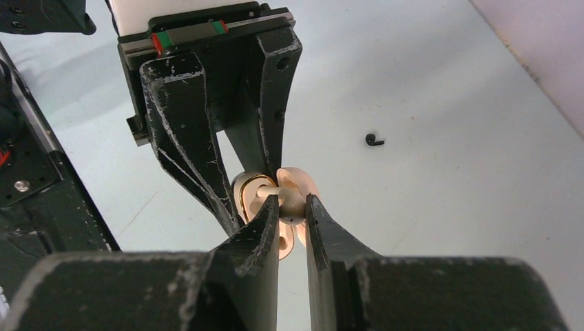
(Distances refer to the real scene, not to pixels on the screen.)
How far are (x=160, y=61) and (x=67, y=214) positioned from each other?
0.37m

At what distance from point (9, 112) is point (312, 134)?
1.279 ft

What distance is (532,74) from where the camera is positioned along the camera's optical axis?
532mm

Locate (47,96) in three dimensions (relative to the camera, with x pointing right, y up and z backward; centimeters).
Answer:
(-33.8, 9.6, -40.1)

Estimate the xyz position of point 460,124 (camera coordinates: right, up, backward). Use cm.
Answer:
(27.2, 6.9, -48.3)

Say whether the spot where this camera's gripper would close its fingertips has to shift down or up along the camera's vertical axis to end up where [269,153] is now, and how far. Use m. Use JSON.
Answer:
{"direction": "up", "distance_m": 0.025}

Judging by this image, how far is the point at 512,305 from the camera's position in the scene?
0.03 m

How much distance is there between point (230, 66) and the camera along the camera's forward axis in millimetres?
141

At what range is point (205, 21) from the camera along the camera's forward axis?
0.12 m

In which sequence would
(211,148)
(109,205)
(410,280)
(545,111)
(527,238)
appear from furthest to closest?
(545,111)
(527,238)
(109,205)
(211,148)
(410,280)

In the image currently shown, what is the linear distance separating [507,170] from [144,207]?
55.3cm

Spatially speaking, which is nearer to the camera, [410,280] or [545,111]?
[410,280]

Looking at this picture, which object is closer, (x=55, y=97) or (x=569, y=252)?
(x=55, y=97)

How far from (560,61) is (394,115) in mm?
300

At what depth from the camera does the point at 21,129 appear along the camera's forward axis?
1.231 feet

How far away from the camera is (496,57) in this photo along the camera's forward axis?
0.53m

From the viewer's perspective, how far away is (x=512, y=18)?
51.5 cm

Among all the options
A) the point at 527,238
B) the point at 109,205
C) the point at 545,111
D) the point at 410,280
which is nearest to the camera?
the point at 410,280

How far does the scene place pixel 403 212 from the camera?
43.5 centimetres

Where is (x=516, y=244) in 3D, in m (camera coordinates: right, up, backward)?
(0.341, -0.119, -0.449)

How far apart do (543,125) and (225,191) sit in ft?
1.93

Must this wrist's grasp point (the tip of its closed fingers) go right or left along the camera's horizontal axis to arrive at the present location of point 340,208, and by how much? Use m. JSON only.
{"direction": "right", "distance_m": 0.066}

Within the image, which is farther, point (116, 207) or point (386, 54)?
point (386, 54)

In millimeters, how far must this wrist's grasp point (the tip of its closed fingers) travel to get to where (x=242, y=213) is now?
35

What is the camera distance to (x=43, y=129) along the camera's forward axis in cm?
38.7

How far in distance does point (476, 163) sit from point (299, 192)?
16.97 inches

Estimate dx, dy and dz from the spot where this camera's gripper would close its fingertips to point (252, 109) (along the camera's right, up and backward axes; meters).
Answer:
(-0.022, 0.048, -0.008)
